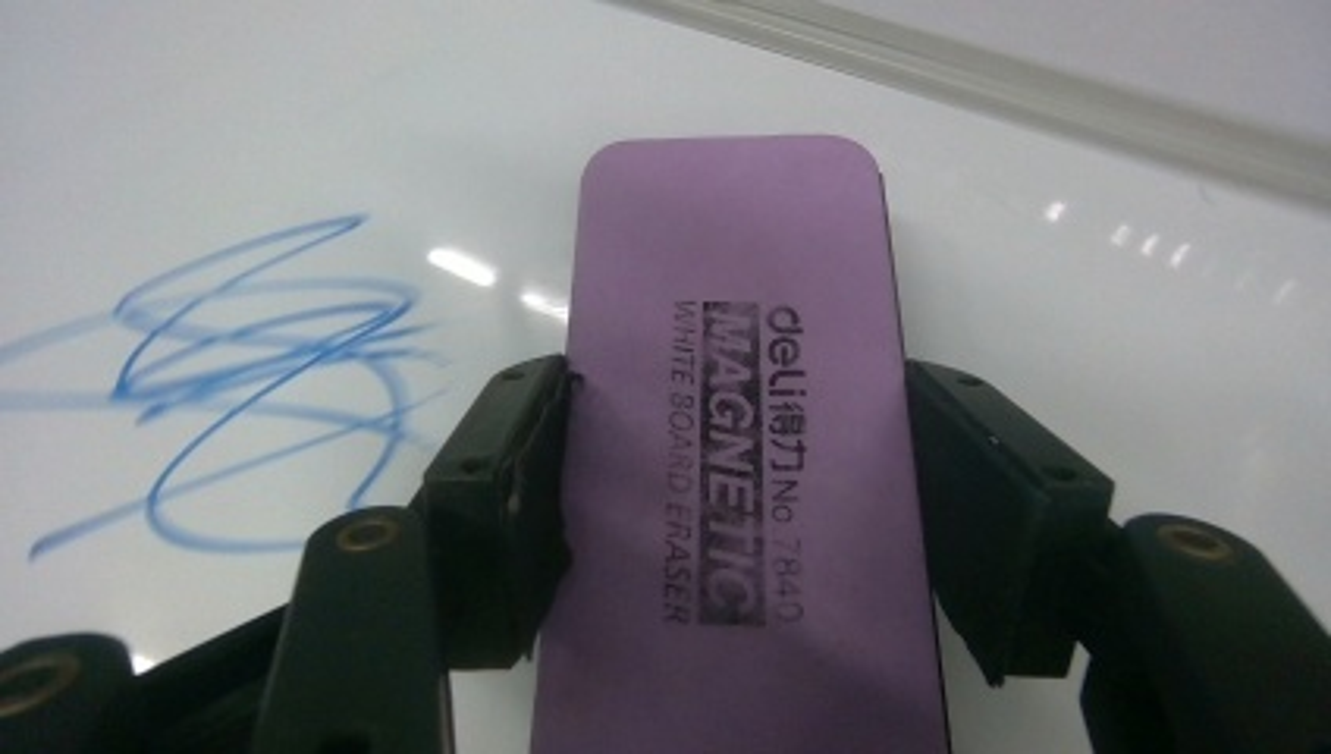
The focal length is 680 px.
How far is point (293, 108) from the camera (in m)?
0.161
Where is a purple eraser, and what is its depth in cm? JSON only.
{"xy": [736, 636], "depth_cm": 8.0}
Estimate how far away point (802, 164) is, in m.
0.101
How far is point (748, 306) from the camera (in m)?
0.094
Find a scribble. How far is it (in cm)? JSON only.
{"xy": [218, 359], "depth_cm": 13.7}
